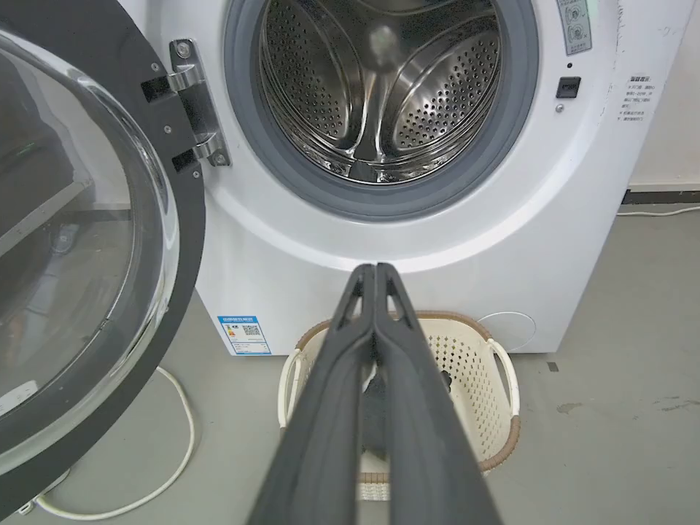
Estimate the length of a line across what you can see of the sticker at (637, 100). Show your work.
Physical span ~ 4.7 cm
Edge pixels: (632, 122), (645, 75)
Span in pixels = sqrt((645 - 632)**2 + (122 - 75)**2) = 49 px
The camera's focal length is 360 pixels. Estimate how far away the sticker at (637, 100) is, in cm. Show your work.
Distance from the camera = focal length * physical span / span in pixels = 360 * 4.7 / 49 = 34.5 cm
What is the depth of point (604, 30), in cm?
33.6
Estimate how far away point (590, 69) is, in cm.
36.4
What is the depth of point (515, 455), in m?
0.54
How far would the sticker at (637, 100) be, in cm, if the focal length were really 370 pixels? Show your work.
Distance from the camera = focal length * physical span / span in pixels = 370 * 4.7 / 49 = 35.5 cm
